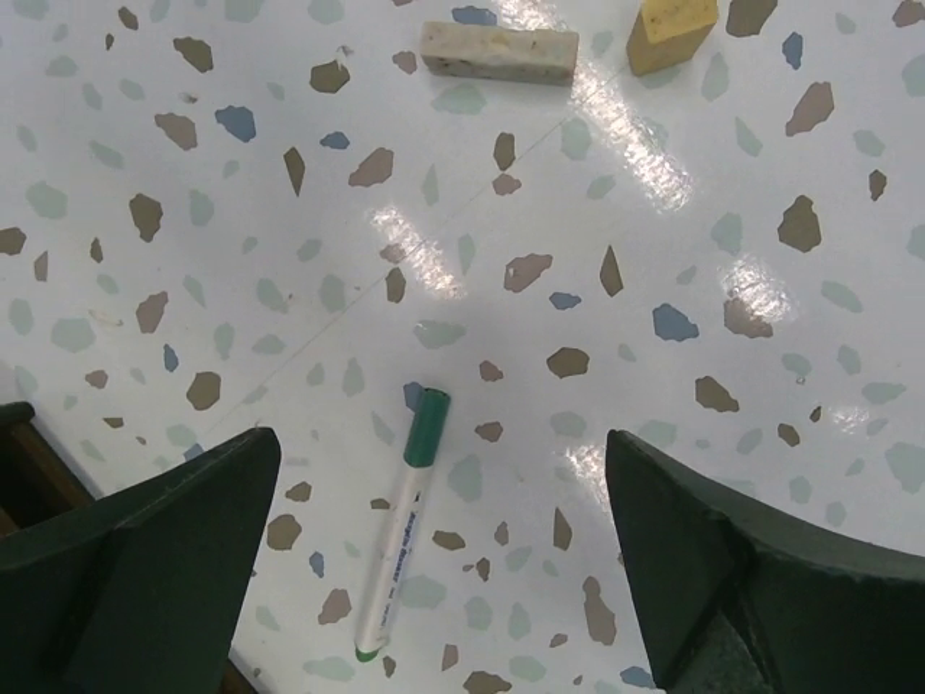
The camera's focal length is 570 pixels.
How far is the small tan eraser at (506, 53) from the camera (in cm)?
19.7
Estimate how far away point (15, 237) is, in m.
0.24
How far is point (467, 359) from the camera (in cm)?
22.6
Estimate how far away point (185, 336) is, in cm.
24.1
